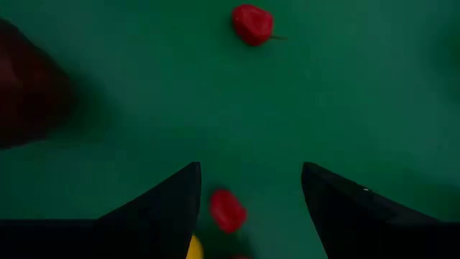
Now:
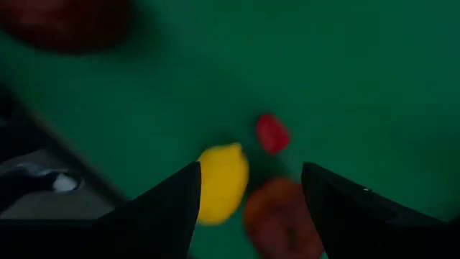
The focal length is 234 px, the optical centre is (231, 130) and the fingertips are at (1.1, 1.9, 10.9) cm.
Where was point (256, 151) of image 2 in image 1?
[212, 231]
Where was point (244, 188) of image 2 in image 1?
out of view
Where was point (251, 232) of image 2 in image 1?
out of view
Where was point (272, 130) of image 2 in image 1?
[227, 205]
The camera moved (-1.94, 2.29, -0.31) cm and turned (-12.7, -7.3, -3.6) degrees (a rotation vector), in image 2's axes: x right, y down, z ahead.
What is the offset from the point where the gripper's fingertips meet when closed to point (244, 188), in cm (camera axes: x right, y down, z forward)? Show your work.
Match in image 1: out of view, so can't triangulate
Depth: about 19.3 cm
Right of the camera = (x - centre x) * depth / focal length = (244 - 231) * 19.3 / 234 = 1.1 cm
Down from the camera = (y - centre y) * depth / focal length = (188 - 130) * 19.3 / 234 = 4.8 cm
Offset = (right, down, depth) - fingertips = (1.1, 4.8, 19.3) - (1.1, 1.9, 10.9) = (0.0, 2.9, 8.4) cm
Between the fingers? no
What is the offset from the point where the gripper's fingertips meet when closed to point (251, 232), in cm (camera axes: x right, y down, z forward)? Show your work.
Match in image 1: out of view, so can't triangulate
Depth: about 18.2 cm
Right of the camera = (x - centre x) * depth / focal length = (251 - 231) * 18.2 / 234 = 1.6 cm
Down from the camera = (y - centre y) * depth / focal length = (232 - 130) * 18.2 / 234 = 7.9 cm
Offset = (right, down, depth) - fingertips = (1.6, 7.9, 18.2) - (1.1, 1.9, 10.9) = (0.5, 6.0, 7.3) cm
Between the fingers? no
